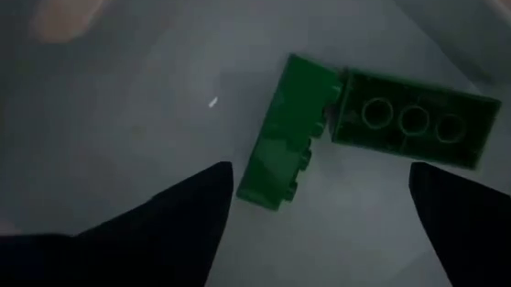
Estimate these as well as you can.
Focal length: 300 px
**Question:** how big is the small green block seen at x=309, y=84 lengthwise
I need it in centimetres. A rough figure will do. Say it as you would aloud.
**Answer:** Six centimetres

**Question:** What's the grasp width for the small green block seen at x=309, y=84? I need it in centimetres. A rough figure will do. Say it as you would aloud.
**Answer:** Two centimetres

